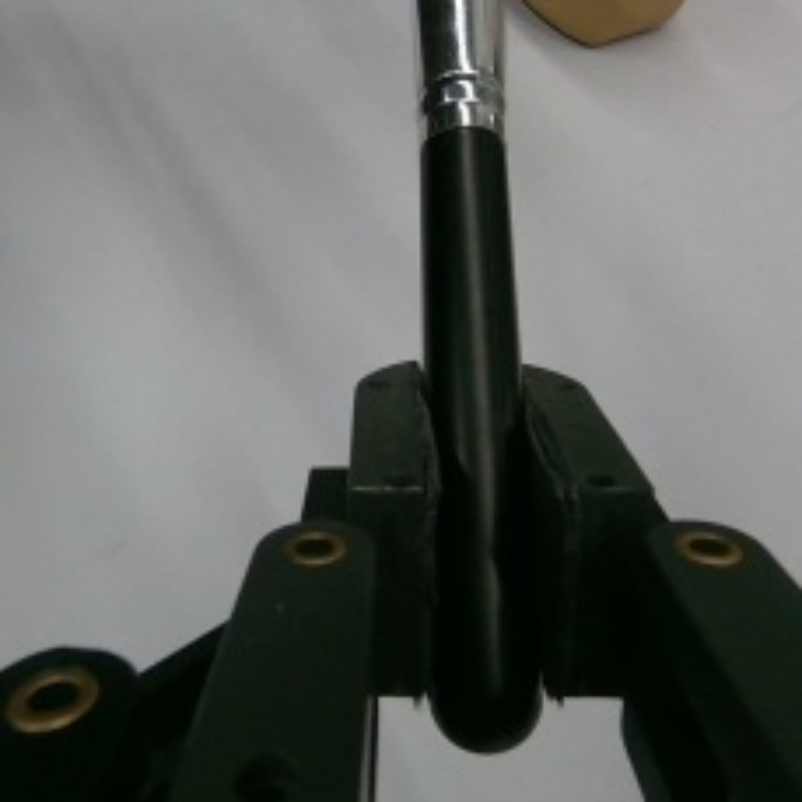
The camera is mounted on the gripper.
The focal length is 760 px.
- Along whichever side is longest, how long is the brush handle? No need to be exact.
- 7 centimetres end to end.
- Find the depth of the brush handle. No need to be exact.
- About 8 centimetres from the camera.
